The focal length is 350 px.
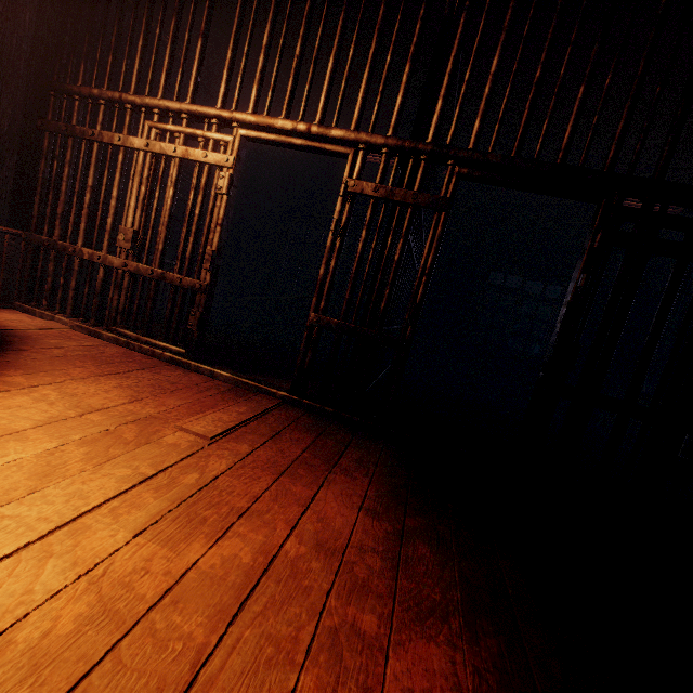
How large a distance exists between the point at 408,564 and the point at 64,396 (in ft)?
7.44

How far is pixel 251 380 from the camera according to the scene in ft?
10.9

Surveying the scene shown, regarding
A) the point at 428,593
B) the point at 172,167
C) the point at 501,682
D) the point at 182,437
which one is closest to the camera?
the point at 501,682

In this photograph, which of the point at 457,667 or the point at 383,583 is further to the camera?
the point at 383,583

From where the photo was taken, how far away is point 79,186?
12.1 feet

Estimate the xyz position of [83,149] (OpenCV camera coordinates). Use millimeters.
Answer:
(-2747, -2056, 3625)

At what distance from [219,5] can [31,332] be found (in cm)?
417

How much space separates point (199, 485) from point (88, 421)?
2.82 feet

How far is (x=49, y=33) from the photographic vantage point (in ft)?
11.7

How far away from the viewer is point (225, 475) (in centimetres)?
183

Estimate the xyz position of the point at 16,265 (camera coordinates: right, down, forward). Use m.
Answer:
(-3.64, -0.89, 3.82)

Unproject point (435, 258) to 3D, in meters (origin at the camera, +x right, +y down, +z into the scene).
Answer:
(0.74, -0.73, 2.85)

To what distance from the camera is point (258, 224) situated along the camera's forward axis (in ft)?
24.4

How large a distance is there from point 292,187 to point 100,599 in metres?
7.39

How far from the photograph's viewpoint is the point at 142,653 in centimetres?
93

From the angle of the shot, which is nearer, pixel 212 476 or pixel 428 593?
pixel 428 593

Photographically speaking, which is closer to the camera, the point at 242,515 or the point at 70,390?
the point at 242,515

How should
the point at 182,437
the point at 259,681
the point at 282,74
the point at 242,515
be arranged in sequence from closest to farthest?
the point at 259,681 < the point at 242,515 < the point at 182,437 < the point at 282,74

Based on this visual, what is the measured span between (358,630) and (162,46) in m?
6.71

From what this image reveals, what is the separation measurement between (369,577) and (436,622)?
28 cm

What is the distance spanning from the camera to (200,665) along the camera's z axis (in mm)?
936

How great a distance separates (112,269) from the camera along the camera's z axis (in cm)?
493

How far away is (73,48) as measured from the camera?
357cm
